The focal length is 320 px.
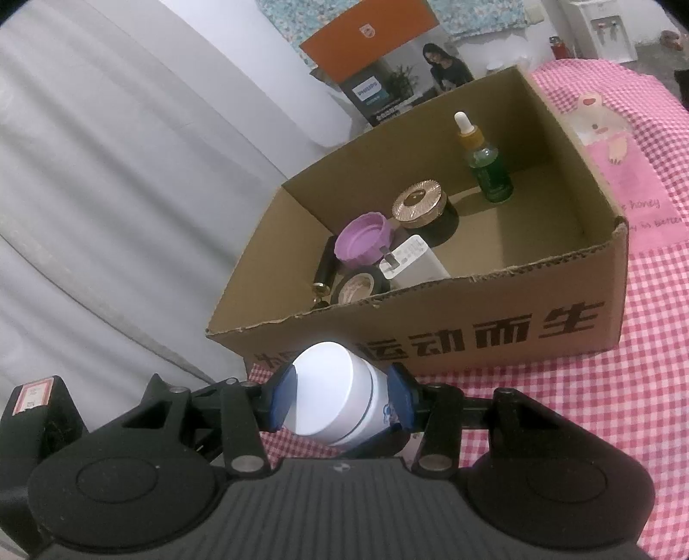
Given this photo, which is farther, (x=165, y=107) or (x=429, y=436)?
(x=165, y=107)

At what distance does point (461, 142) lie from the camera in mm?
243

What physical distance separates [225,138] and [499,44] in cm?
138.8

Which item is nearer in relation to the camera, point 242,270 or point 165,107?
point 242,270

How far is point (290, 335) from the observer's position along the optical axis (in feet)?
0.706

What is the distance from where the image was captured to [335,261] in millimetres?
386

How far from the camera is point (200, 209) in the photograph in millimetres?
1156

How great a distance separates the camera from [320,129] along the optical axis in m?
1.373

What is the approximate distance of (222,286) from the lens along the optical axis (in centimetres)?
122.3

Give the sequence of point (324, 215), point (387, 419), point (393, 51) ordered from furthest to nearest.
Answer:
1. point (393, 51)
2. point (324, 215)
3. point (387, 419)

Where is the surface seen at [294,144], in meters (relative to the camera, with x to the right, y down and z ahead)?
(-0.227, -0.670, 1.331)

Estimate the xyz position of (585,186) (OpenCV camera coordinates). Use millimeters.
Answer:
(126, -56, 126)

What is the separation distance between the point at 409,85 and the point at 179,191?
933mm

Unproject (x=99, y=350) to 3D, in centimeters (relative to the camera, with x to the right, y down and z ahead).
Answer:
(-81.1, 18.7, 82.3)

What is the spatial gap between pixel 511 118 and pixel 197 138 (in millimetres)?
1282

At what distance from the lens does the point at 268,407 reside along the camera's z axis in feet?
0.308

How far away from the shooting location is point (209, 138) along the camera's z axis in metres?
1.170

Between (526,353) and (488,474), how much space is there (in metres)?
0.149

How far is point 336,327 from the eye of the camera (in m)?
0.189

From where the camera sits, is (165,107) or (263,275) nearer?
(263,275)

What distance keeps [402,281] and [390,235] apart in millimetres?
105

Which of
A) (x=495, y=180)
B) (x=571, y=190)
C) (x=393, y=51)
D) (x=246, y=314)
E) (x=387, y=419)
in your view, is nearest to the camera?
(x=387, y=419)

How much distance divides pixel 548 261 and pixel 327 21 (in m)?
1.737
